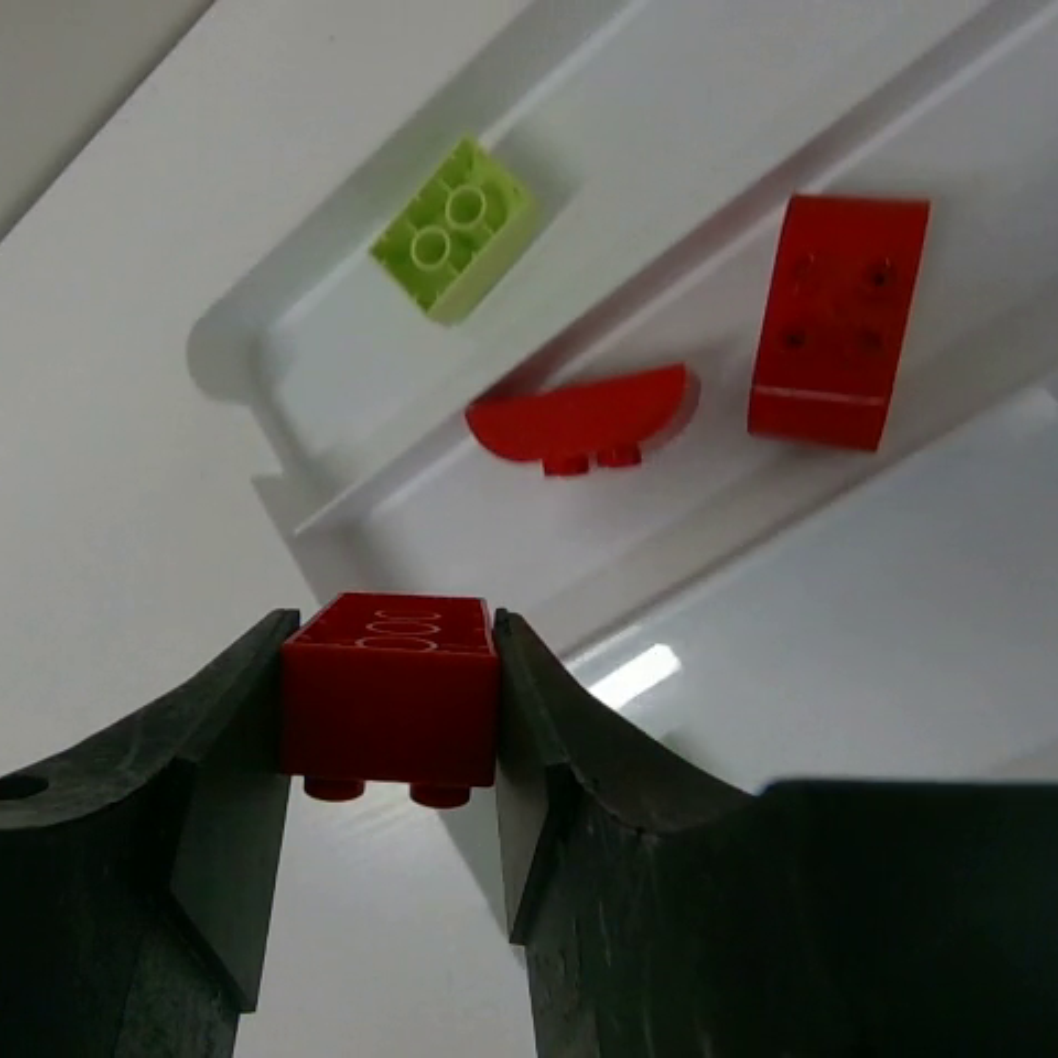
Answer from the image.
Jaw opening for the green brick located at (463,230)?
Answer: 46 mm
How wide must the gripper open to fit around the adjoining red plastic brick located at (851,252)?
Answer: Approximately 31 mm.
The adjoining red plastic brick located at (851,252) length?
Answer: I'd guess 59 mm.
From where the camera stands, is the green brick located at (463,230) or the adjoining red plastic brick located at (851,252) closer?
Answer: The adjoining red plastic brick, it seems.
